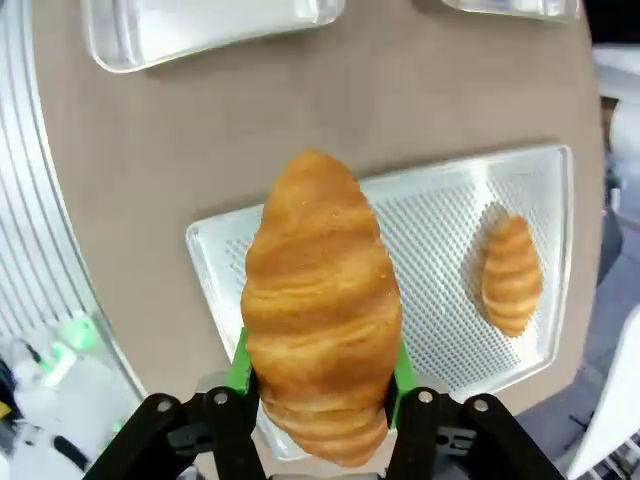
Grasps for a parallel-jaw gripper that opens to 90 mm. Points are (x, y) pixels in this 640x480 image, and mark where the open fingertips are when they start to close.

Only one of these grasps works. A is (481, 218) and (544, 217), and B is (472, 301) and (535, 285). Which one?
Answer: B

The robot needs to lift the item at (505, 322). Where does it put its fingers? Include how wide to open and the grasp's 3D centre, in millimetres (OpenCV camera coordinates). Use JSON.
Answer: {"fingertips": [[476, 253], [538, 242]], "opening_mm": 86, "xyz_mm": [197, 1, 344]}

